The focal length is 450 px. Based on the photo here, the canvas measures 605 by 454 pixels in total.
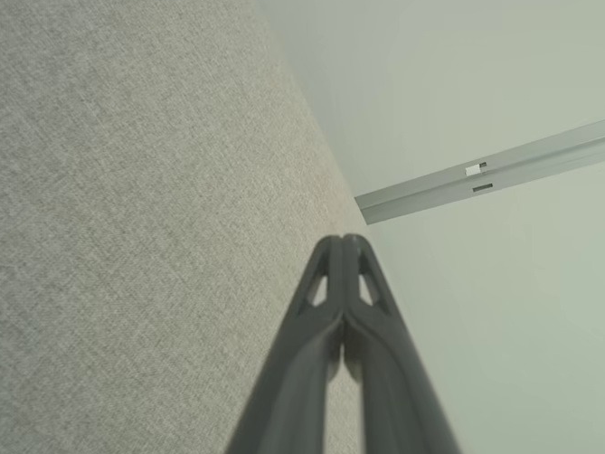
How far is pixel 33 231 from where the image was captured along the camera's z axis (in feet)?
0.52

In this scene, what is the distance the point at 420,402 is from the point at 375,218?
0.82 m

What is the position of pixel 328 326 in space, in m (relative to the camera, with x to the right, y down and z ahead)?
(0.005, 0.016, 0.073)

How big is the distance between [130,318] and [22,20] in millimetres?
125

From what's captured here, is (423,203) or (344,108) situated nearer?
(344,108)

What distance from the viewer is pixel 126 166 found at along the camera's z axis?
0.20 meters

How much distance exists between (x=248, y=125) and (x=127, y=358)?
7.01 inches

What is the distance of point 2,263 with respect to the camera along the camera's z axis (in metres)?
0.15

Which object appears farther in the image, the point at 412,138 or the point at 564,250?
the point at 564,250

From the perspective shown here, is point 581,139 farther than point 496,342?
No

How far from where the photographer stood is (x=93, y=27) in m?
0.20

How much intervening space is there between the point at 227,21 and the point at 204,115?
0.11m

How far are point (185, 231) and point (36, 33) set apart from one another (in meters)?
0.10

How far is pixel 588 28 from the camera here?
0.61m

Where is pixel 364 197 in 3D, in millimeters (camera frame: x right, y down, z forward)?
(123, -59, 844)

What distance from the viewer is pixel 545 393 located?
1.05m

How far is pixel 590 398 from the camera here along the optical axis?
103.0cm

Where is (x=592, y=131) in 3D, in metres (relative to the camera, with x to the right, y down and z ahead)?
(0.479, -0.158, 0.688)

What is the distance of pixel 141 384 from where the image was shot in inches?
7.04

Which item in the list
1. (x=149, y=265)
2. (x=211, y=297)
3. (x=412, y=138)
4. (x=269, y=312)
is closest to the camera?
(x=149, y=265)

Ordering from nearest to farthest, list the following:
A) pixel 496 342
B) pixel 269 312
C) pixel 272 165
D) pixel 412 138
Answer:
pixel 269 312
pixel 272 165
pixel 412 138
pixel 496 342

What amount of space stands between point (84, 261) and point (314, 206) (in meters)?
0.21

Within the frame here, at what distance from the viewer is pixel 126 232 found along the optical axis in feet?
0.62
